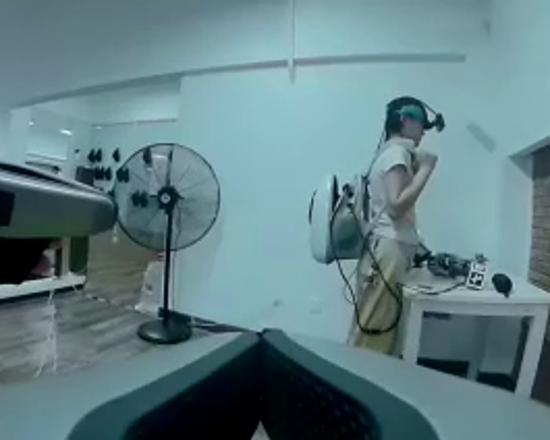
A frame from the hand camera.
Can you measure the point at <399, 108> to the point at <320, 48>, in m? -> 1.093 metres
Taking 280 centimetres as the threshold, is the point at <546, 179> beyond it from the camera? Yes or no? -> no
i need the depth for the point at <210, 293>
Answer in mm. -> 2428 millimetres
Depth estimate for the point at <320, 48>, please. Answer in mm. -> 2074 millimetres
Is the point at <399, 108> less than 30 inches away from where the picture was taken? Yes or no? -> no
